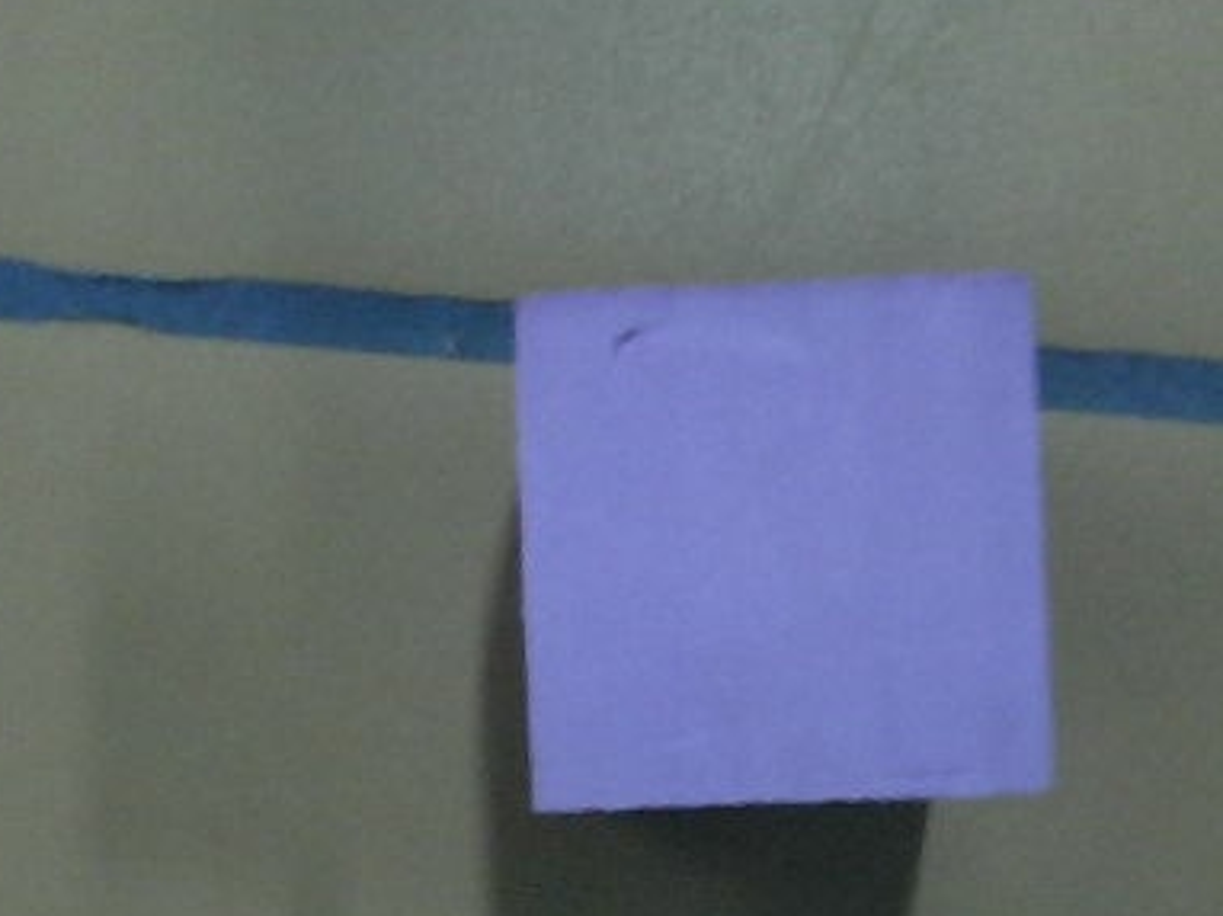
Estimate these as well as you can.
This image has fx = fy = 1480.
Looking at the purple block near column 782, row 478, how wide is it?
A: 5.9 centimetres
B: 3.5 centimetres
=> A
